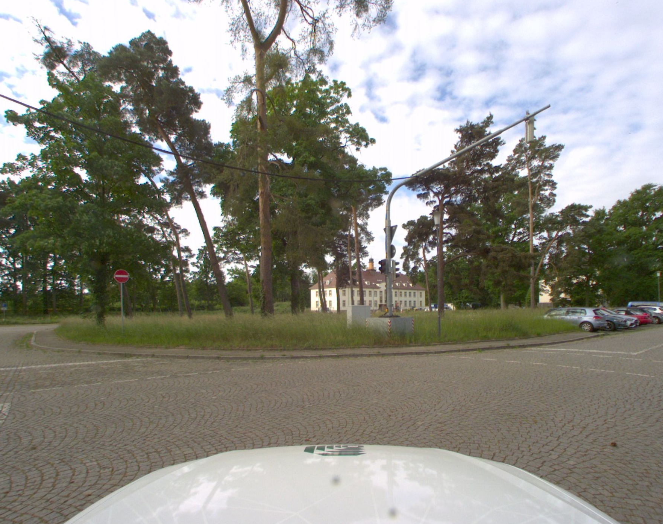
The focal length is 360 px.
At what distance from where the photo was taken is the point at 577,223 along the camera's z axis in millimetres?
64297

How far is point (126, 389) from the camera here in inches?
279

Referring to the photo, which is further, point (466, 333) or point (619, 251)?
point (619, 251)

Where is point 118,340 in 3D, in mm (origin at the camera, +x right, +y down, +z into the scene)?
(-9306, 3422, 15553)

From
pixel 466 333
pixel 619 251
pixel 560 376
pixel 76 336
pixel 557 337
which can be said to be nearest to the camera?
pixel 560 376

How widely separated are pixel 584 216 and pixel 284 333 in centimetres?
6871

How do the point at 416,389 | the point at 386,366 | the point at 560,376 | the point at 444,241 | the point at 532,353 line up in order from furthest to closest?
the point at 444,241
the point at 532,353
the point at 386,366
the point at 560,376
the point at 416,389

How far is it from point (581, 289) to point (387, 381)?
89.5 m

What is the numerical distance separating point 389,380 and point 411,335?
7.33 m

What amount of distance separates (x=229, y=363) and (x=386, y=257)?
7929 mm

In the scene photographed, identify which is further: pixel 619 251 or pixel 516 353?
pixel 619 251

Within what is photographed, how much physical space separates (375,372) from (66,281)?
287ft

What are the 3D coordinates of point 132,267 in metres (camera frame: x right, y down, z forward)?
(-12.13, 0.40, 22.33)

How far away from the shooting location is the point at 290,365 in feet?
33.1

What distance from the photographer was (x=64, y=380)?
8.14 metres

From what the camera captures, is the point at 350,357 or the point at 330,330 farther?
the point at 330,330

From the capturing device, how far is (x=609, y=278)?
72011 mm

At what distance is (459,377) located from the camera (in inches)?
301

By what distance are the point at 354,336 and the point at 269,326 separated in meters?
3.46

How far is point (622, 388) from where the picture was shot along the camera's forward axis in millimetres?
6518

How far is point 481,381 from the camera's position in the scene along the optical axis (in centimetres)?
707

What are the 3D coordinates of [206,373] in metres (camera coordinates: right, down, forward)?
(-3.17, 2.80, 8.96)

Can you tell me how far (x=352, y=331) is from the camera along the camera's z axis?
1465cm
